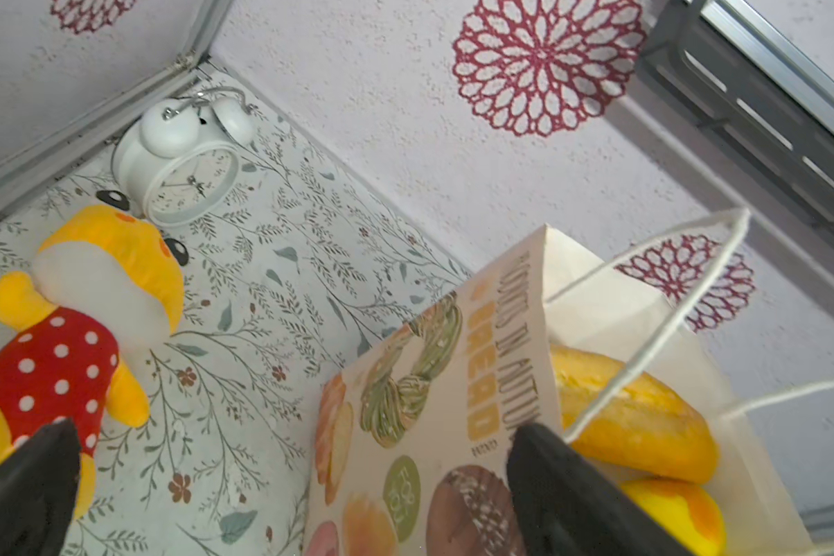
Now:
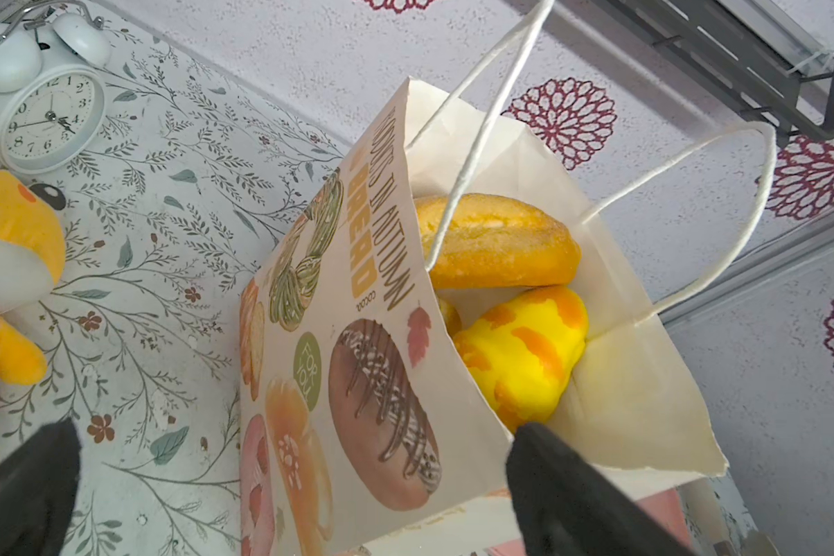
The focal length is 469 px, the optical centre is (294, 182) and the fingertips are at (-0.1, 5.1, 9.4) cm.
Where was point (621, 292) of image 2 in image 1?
[770, 515]
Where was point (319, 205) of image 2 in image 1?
[429, 324]
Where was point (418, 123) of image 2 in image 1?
[559, 279]
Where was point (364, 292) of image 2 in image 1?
[483, 438]
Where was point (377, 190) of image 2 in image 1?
[505, 335]
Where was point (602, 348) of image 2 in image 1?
out of view
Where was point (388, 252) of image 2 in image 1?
[516, 405]
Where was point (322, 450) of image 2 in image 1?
out of view
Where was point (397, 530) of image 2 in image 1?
out of view
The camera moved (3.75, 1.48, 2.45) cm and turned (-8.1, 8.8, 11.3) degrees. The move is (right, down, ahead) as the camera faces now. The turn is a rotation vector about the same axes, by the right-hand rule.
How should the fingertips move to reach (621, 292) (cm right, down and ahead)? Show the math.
In image 1: (770, 515)
Lens distortion: small
Without the rotation = (770, 515) rotated by (8.1, -8.8, -11.3) degrees = (656, 318)
Parallax in x = 656 - 621 = 35 px
Pixels from centre = 656 - 294 = 362 px
Depth = (focal length * move right - pixels from centre * move ahead) / parallax = (469 * 3.75 - 362 * 2.45) / 35 = (1758.75 - 886.9) / 35 = 871.85 / 35 = 24.9 cm
Right of the camera ~ 17.6 cm
Down from the camera ~ 5.5 cm
From the fingertips = (right, down, depth) - fingertips = (17.6, 5.5, 24.9) - (-0.1, 5.1, 9.4) = (17.7, 0.4, 15.5) cm
Would the fingertips close on that exact spot? no
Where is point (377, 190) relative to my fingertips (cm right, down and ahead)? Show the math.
In image 1: (505, 335)
Lens distortion: small
Without the rotation = (505, 335) rotated by (8.1, -8.8, -11.3) degrees = (436, 225)
Parallax in x = 436 - 377 = 59 px
Pixels from centre = 436 - 294 = 142 px
Depth = (focal length * move right - pixels from centre * move ahead) / parallax = (469 * 3.75 - 142 * 2.45) / 59 = (1758.75 - 347.9) / 59 = 1410.85 / 59 = 23.9 cm
Right of the camera = (x - centre x) * depth / focal length = (377 - 294) * 23.9 / 469 = 4.2 cm
Down from the camera = (y - centre y) * depth / focal length = (190 - 182) * 23.9 / 469 = 0.4 cm
From the fingertips = (right, down, depth) - fingertips = (4.2, 0.4, 23.9) - (-0.1, 5.1, 9.4) = (4.3, -4.7, 14.5) cm
Would the fingertips close on that exact spot? no
